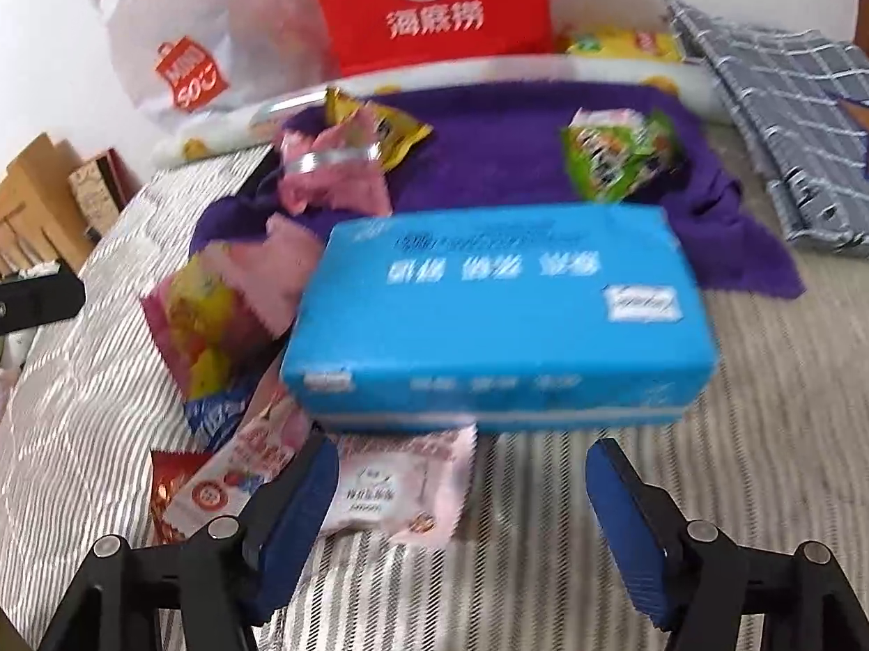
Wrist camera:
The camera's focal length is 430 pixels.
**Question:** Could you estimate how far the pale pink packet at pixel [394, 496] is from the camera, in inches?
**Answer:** ~5.9 in

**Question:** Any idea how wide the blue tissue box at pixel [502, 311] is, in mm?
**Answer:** ~93 mm

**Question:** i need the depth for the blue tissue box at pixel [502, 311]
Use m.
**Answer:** ~0.145 m

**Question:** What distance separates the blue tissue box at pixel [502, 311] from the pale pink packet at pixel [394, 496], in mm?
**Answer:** ~78 mm

